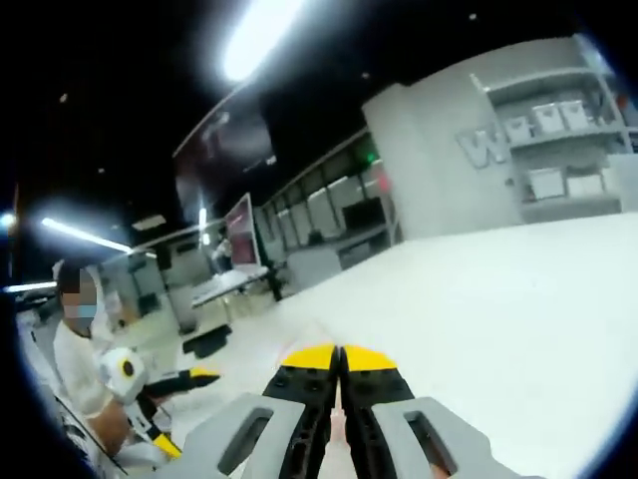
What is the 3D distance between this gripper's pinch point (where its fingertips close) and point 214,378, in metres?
0.26

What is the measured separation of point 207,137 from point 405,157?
2.36 metres

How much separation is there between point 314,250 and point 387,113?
2.06 metres

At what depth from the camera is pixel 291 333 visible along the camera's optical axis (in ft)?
1.46

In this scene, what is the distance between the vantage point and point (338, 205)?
413.8 cm

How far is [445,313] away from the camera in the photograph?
33.4 cm

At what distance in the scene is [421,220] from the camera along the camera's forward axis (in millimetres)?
2474

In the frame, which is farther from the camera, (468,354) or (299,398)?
(468,354)

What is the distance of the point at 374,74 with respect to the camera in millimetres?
2029

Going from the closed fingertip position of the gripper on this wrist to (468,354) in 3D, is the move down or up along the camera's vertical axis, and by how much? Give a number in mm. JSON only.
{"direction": "down", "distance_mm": 88}

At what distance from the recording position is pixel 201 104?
166.5 centimetres

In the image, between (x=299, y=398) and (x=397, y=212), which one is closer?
(x=299, y=398)

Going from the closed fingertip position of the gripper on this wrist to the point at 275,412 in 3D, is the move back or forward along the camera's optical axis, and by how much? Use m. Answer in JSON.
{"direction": "back", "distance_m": 0.081}

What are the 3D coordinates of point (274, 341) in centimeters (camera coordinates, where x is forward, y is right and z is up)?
(42.1, -13.0, -20.8)

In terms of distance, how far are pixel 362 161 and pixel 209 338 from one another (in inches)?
142.05

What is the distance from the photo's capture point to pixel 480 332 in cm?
24.0

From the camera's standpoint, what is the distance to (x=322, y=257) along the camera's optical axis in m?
2.39

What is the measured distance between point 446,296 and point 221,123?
849mm

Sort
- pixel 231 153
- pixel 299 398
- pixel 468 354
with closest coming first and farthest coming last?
pixel 299 398
pixel 468 354
pixel 231 153

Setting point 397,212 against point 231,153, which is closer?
point 231,153

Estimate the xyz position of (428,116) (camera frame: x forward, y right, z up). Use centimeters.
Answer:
(217.6, 124.9, 172.9)

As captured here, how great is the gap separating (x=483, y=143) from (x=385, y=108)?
1.37m

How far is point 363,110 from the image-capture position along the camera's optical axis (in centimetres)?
255.8

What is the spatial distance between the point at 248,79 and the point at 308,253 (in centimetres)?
212.0

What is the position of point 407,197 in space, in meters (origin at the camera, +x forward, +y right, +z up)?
(2.522, 0.944, 0.644)

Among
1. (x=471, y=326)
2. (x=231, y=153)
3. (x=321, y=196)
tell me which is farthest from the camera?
(x=321, y=196)

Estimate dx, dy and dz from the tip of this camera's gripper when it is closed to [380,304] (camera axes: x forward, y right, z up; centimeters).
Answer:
(34.4, 9.9, -7.8)
